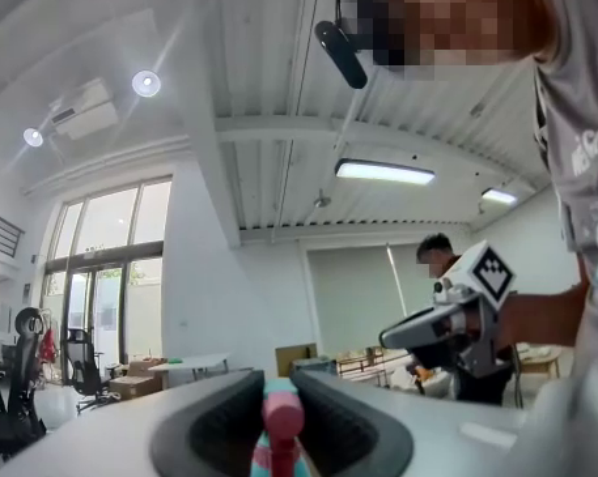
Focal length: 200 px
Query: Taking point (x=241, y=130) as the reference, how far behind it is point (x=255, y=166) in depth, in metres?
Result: 0.66 m.
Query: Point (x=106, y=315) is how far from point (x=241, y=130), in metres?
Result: 3.84 m.
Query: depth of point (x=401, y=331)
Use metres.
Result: 0.20 m.
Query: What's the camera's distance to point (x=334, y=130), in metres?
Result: 1.61 m.
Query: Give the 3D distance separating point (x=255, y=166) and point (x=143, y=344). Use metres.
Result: 3.29 m.
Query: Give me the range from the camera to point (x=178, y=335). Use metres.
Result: 2.32 m.
